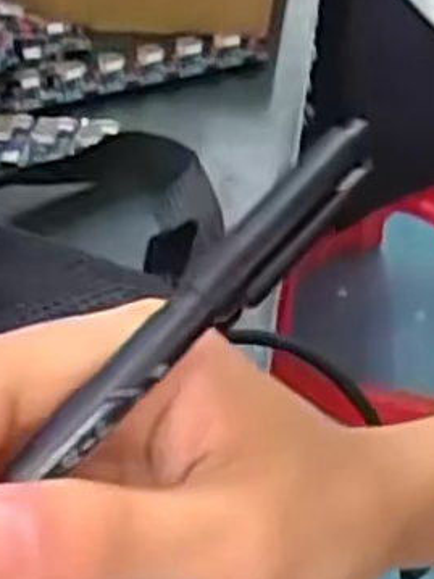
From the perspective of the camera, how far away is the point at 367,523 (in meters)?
0.228

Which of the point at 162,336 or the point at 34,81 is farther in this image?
the point at 34,81

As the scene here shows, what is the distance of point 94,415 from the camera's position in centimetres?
18.6

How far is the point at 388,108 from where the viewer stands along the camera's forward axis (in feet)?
2.716

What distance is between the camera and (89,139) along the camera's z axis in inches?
18.98

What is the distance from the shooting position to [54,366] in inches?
7.41

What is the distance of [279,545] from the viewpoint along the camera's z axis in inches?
7.84

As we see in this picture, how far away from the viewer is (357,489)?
0.228m

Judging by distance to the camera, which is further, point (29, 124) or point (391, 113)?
point (391, 113)

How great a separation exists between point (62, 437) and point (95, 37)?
41.2 cm

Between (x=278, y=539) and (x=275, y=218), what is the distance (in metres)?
0.063

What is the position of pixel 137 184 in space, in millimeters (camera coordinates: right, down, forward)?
(-36, -48, 473)

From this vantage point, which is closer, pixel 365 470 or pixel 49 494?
pixel 49 494

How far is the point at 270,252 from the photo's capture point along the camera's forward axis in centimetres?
19.4

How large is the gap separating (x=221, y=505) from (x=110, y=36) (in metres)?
0.417

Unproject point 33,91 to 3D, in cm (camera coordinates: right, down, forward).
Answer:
(-9.2, -9.9, 51.4)

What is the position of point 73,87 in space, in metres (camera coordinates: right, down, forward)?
(-0.072, -0.101, 0.518)

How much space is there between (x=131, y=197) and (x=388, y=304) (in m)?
1.081

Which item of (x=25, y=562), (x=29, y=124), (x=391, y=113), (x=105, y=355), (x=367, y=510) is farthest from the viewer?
(x=391, y=113)

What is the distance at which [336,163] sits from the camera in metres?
0.198

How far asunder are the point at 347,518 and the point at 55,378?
76 mm

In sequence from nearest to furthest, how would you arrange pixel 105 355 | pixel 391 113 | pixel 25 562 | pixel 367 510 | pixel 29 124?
1. pixel 25 562
2. pixel 105 355
3. pixel 367 510
4. pixel 29 124
5. pixel 391 113

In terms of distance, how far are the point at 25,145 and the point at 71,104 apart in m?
0.048
